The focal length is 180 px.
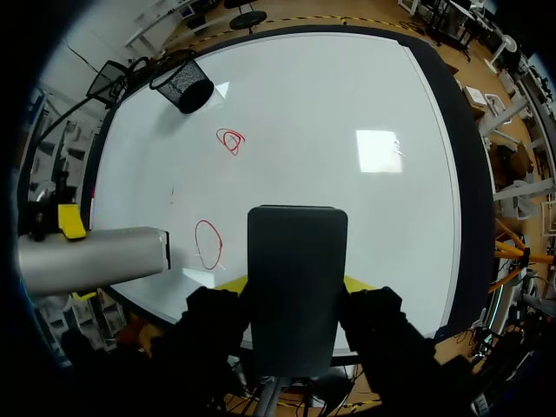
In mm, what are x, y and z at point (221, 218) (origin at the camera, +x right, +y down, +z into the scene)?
(-94, 13, 238)

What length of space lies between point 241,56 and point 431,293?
1.758ft

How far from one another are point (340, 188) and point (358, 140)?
0.240ft

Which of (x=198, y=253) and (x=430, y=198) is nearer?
(x=430, y=198)

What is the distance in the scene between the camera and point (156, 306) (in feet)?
0.809

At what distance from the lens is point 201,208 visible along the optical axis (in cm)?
24.4

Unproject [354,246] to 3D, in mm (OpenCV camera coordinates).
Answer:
(78, 45, 210)

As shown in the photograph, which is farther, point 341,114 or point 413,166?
point 341,114

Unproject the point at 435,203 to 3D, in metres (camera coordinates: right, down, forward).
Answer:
(0.202, -0.007, 0.196)

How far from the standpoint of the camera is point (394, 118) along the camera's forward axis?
21.4cm

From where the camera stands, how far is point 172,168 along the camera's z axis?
26.1 cm

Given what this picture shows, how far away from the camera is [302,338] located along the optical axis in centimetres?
8.4

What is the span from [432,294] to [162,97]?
652 mm

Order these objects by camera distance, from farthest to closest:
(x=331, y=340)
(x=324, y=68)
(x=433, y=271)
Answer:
1. (x=324, y=68)
2. (x=433, y=271)
3. (x=331, y=340)

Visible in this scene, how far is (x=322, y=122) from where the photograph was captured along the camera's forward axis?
229 millimetres

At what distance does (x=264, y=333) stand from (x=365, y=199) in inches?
7.30

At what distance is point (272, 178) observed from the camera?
23.2cm

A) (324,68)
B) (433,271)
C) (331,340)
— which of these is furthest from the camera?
(324,68)

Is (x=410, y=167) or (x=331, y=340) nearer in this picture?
(x=331, y=340)

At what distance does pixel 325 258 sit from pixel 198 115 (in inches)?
12.41

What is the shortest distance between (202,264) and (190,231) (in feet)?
0.173

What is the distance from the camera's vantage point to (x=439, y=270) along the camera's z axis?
186 mm

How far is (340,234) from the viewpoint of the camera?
0.284ft
